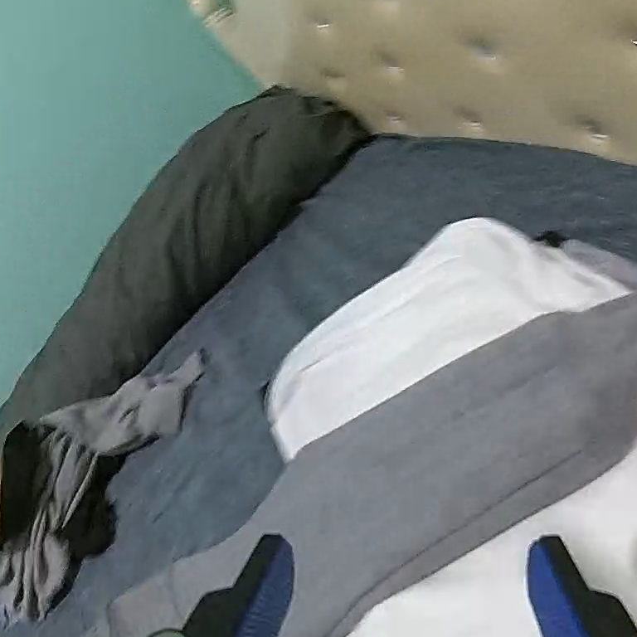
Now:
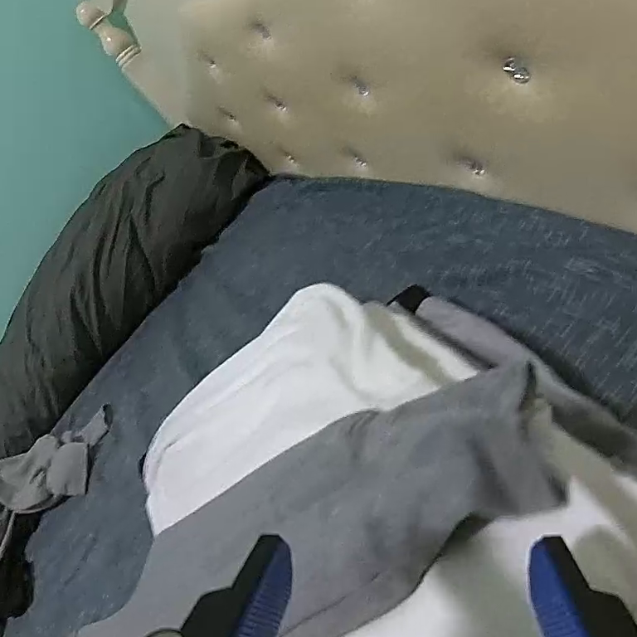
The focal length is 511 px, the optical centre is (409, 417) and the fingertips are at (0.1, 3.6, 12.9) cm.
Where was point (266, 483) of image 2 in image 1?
[456, 377]
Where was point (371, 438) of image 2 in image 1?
[579, 328]
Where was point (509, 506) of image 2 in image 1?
out of view
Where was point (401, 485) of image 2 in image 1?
[619, 359]
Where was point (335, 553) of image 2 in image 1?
[562, 419]
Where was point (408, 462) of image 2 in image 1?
[624, 341]
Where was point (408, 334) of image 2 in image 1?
[567, 263]
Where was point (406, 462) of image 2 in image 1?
[621, 341]
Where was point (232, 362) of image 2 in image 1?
[378, 289]
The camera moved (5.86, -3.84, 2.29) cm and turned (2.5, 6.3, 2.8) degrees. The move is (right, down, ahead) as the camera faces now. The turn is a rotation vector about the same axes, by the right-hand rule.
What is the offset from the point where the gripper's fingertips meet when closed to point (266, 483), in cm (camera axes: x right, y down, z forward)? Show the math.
Match in image 1: (456, 377)
Lens distortion: small
With the camera's turn undone = (456, 377) rotated by (-2.5, -6.3, -2.8) degrees = (398, 399)
Parallax in x = 398 - 266 = 132 px
Pixels from centre = 398 - 409 = -11 px
Depth = (focal length * move right - pixels from centre * move ahead) / parallax = (511 * 5.86 - (-11) * 2.29) / 132 = (2994.46 - (-25.19)) / 132 = 3019.65 / 132 = 22.9 cm
Right of the camera ~ -6.6 cm
Down from the camera ~ 3.1 cm
Offset = (right, down, depth) - fingertips = (-6.6, 3.1, 22.9) - (0.1, 3.6, 12.9) = (-6.7, -0.5, 10.0) cm
If I closed now, would that point be between the fingertips? no
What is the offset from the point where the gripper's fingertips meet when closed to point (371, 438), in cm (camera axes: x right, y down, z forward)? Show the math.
Match in image 1: (579, 328)
Lens distortion: small
With the camera's turn undone = (579, 328) rotated by (-2.5, -6.3, -2.8) degrees = (514, 347)
Parallax in x = 514 - 371 = 143 px
Pixels from centre = 514 - 409 = 105 px
Depth = (focal length * move right - pixels from centre * move ahead) / parallax = (511 * 5.86 - 105 * 2.29) / 143 = (2994.46 - 240.45) / 143 = 2754.01 / 143 = 19.3 cm
Right of the camera = (x - centre x) * depth / focal length = (371 - 409) * 19.3 / 511 = -1.4 cm
Down from the camera = (y - centre y) * depth / focal length = (438 - 417) * 19.3 / 511 = 0.8 cm
Offset = (right, down, depth) - fingertips = (-1.4, 0.8, 19.3) - (0.1, 3.6, 12.9) = (-1.5, -2.8, 6.4) cm
If I closed now, would that point be between the fingertips? no
